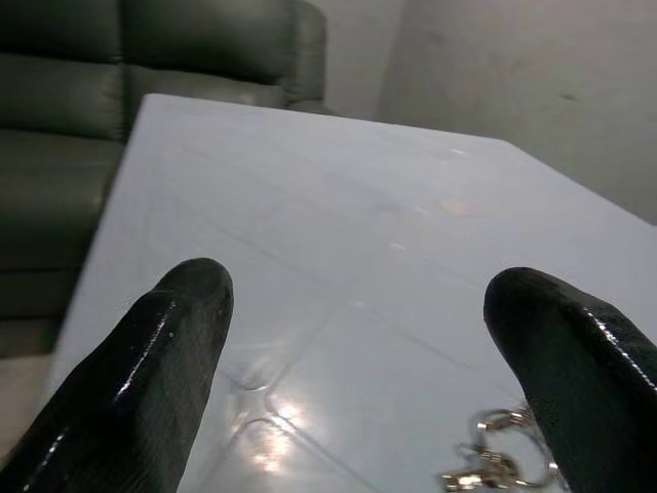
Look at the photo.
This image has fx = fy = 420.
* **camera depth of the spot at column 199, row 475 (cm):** 17.8
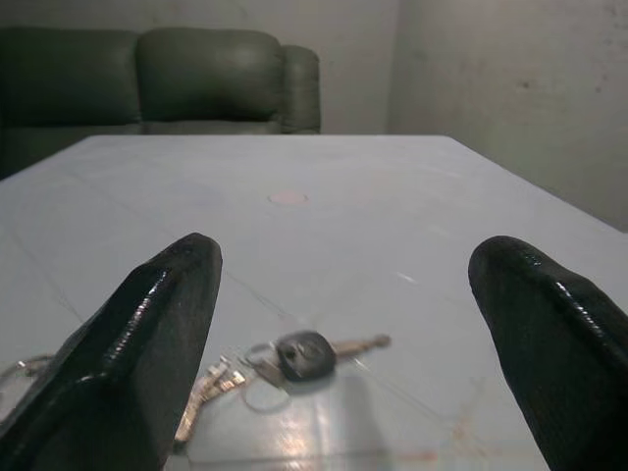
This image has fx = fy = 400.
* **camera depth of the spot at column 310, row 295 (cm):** 31.0
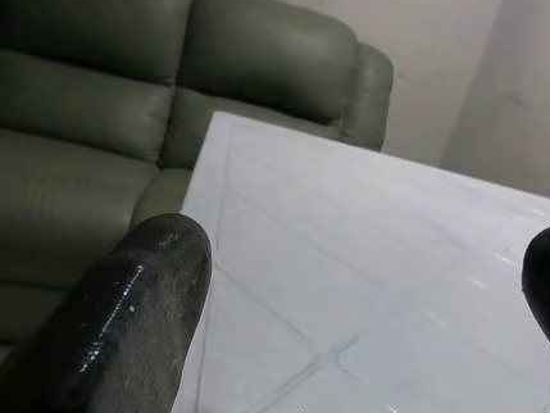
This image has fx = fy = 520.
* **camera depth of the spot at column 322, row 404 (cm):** 24.3
